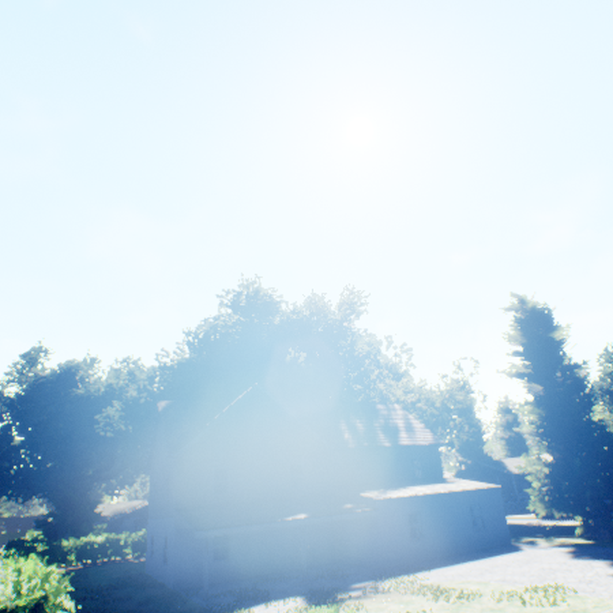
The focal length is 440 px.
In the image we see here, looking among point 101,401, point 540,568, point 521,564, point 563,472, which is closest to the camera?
point 540,568

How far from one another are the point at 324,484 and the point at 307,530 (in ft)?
10.0

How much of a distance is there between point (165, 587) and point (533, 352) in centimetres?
2622

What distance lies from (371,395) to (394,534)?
25.4 metres

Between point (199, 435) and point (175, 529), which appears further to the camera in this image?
point (199, 435)

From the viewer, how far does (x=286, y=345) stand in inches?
1852

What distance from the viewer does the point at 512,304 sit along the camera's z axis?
30.8 metres

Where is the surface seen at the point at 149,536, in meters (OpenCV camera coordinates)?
(-11.27, 16.71, 30.90)

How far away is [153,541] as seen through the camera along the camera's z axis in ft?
98.0

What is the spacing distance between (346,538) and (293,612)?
453 inches

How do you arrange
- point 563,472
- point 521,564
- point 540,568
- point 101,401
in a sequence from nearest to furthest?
point 540,568, point 521,564, point 563,472, point 101,401

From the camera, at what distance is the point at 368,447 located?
30665 mm

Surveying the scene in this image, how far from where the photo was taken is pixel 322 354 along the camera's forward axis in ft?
156

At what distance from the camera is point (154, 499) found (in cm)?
3093

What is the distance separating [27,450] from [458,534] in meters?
62.9

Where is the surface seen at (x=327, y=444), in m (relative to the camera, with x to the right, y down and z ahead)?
(1.48, 9.67, 29.38)

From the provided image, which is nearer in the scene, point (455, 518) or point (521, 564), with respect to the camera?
point (521, 564)

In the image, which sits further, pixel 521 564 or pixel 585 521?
pixel 585 521

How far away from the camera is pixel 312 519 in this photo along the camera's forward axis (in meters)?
22.2

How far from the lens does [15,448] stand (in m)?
62.1

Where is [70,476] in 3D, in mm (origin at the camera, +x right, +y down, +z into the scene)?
(-34301, 25132, 63265)

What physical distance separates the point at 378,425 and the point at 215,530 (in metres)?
17.7

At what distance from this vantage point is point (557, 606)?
12.9 m
